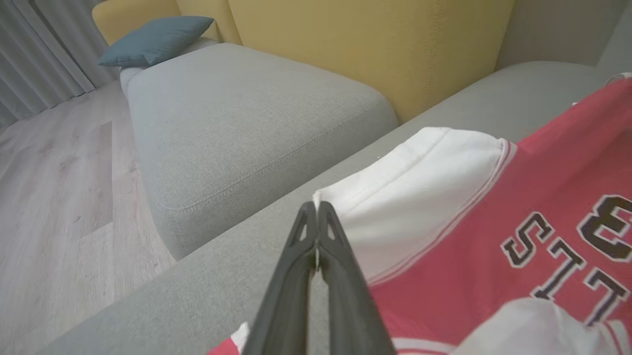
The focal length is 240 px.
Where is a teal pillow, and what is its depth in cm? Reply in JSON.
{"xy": [158, 36], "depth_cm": 115.9}
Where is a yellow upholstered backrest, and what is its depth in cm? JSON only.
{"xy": [370, 49], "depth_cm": 58.0}
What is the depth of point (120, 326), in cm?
23.5
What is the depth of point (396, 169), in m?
0.160
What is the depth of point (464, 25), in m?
0.463
